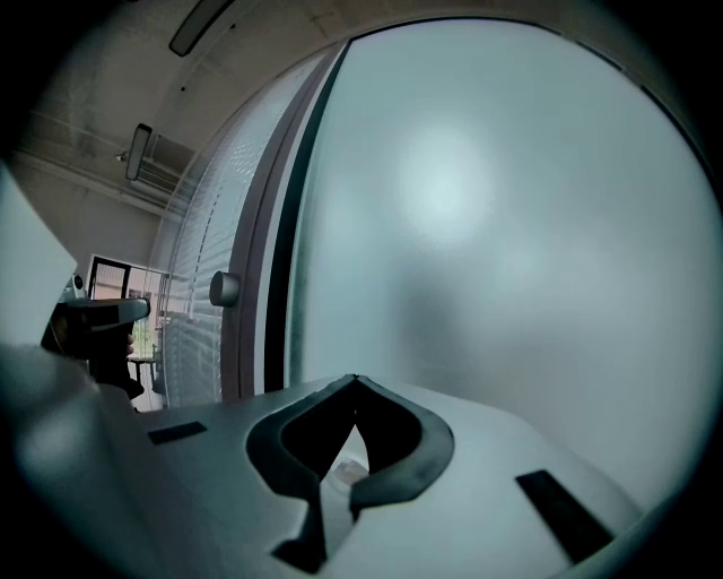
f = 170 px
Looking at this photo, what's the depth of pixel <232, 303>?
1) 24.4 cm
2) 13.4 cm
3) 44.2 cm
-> 2
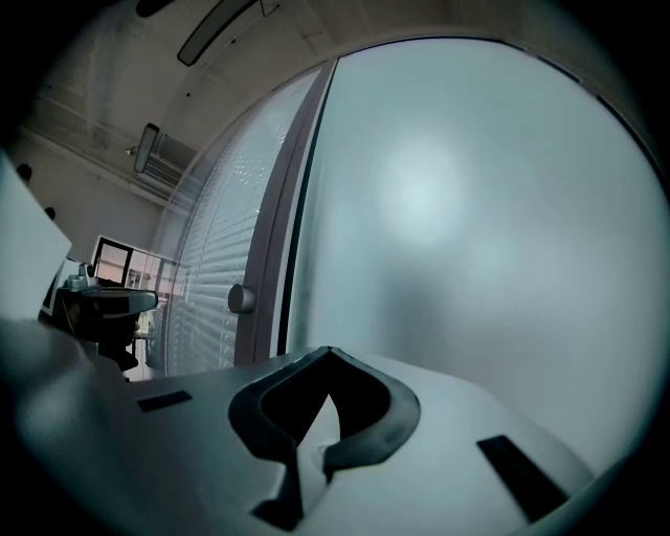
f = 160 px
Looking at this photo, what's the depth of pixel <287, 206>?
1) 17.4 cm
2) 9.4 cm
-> 1
